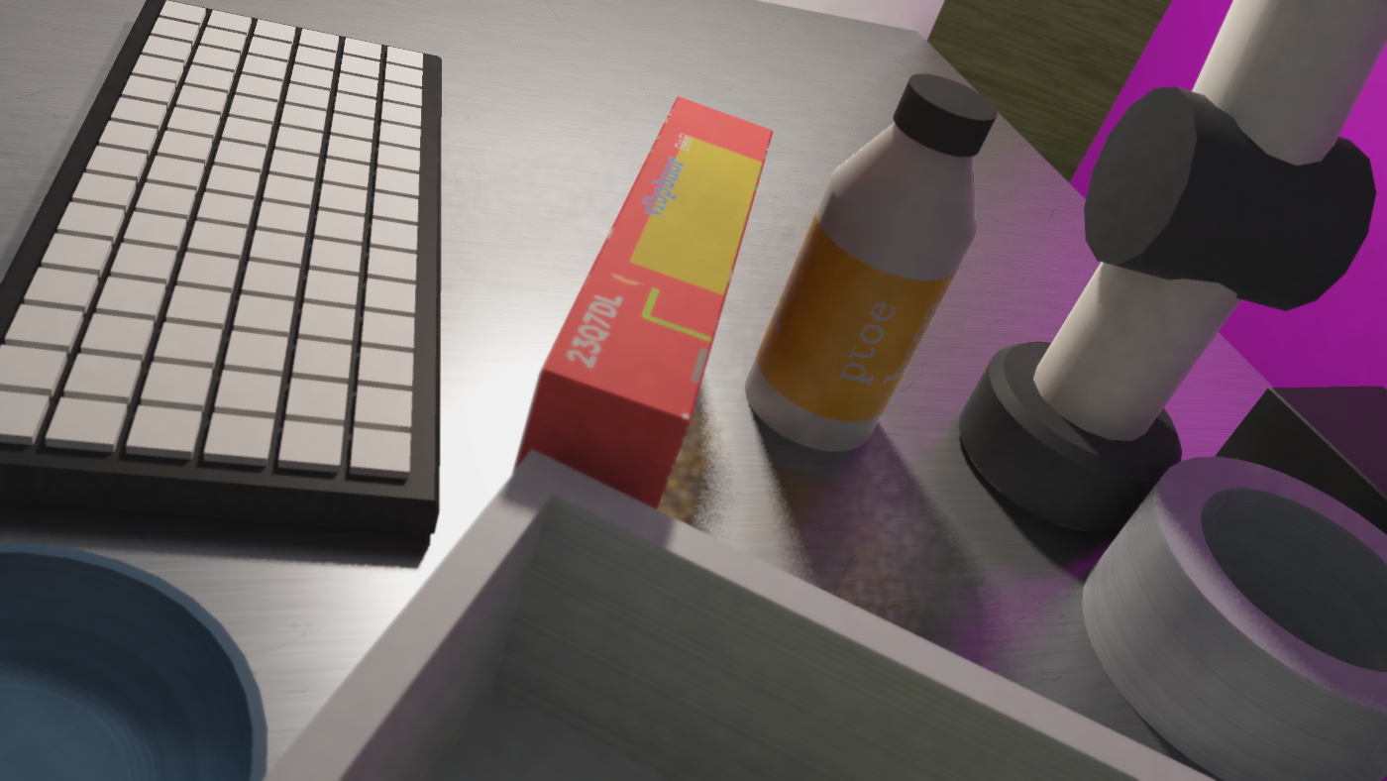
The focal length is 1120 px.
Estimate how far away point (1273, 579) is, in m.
0.40
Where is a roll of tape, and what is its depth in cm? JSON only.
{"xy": [1231, 650], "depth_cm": 32.6}
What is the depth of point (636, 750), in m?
0.28
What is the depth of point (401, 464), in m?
0.32
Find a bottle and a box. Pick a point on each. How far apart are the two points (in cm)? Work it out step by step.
Bottle: pixel (873, 270), depth ≈ 36.5 cm
Box: pixel (650, 308), depth ≈ 28.0 cm
Gap in the image plane ≈ 7.2 cm
Depth gap = 36.5 − 28.0 = 8.5 cm
Total distance = √(gap in the image plane² + depth gap²) = √(7.2² + 8.5²) = 11.1 cm
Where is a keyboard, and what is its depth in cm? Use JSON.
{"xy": [236, 285], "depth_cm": 36.3}
